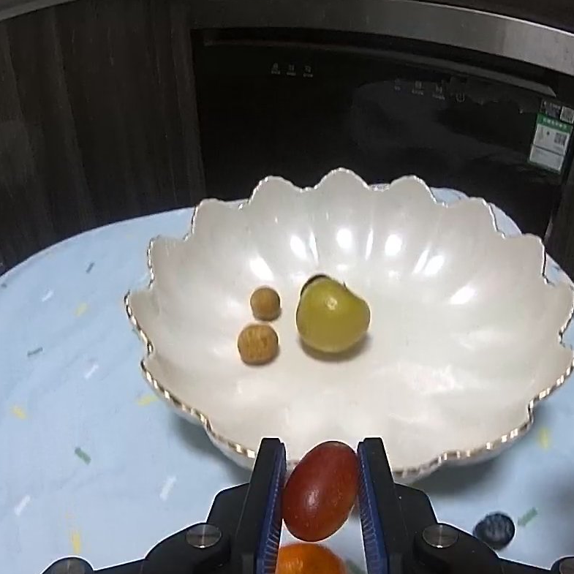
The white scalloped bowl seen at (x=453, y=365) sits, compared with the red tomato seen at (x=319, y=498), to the right in the photo.
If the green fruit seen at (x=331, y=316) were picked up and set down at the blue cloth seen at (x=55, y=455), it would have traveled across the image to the left.
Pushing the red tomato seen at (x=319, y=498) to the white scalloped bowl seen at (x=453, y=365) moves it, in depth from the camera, farther
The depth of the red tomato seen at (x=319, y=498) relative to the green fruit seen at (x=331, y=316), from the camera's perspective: closer.
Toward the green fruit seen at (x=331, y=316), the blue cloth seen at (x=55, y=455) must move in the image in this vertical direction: up.
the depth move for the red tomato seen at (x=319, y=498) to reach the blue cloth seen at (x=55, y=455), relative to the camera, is farther
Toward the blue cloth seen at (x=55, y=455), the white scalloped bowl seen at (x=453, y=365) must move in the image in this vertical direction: down.
